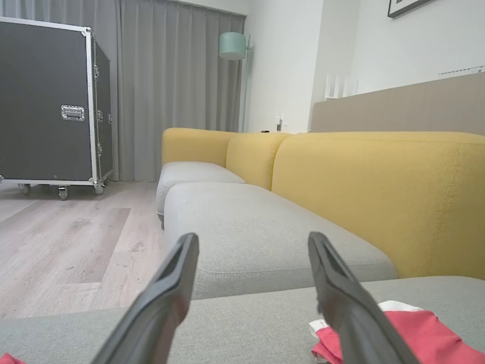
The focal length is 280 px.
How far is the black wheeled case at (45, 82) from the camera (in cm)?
198.4
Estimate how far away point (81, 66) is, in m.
2.027
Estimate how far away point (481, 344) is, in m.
0.342
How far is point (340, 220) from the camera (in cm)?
103.9
